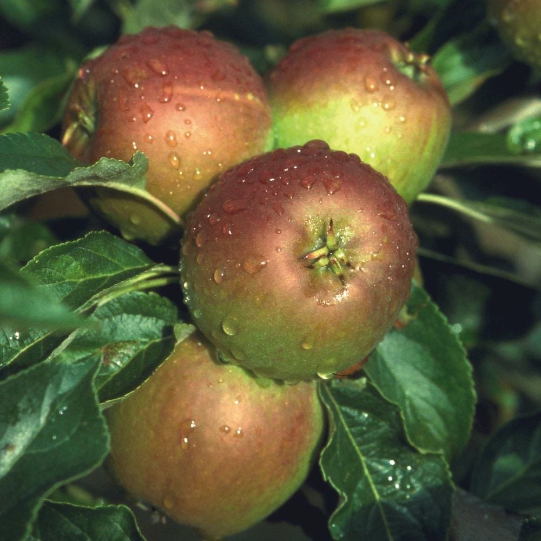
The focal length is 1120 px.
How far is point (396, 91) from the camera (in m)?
0.35
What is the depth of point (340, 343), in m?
0.32
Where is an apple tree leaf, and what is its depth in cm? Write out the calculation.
Pixel: (427, 377)
Edge pixels: (414, 284), (448, 458)
Apparent span = √((448 - 414)² + (458 - 284)²) = 177 px
Physical span ≈ 6.1 cm
Distance from the camera = focal length · physical span / apparent span = 1120 · 6.1 / 177 = 38.6 cm
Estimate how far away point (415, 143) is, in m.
0.36
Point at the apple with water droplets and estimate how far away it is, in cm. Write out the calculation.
Pixel: (298, 262)
Edge pixels: (216, 345), (383, 176)
Apparent span = √((383 - 216)² + (345 - 176)²) = 238 px
Physical span ≈ 6.7 cm
Distance from the camera = focal length · physical span / apparent span = 1120 · 6.7 / 238 = 31.5 cm
